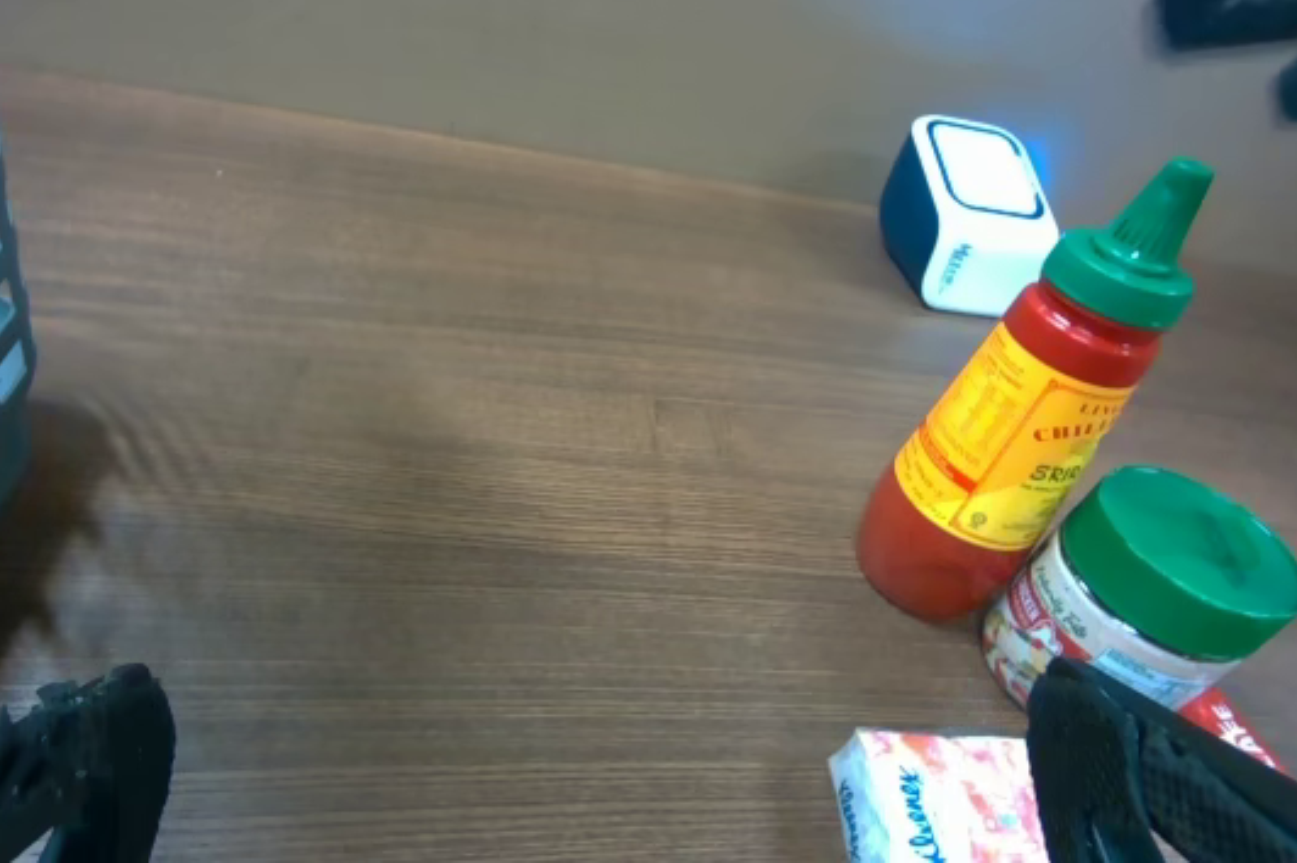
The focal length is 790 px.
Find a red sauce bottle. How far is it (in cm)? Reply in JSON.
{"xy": [1027, 425], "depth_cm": 25.9}
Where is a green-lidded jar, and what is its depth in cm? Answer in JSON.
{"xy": [1166, 578], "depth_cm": 23.9}
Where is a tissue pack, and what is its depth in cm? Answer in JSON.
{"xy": [937, 803], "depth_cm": 22.8}
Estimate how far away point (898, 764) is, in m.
0.236
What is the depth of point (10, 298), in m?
0.254
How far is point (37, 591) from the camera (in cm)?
25.6
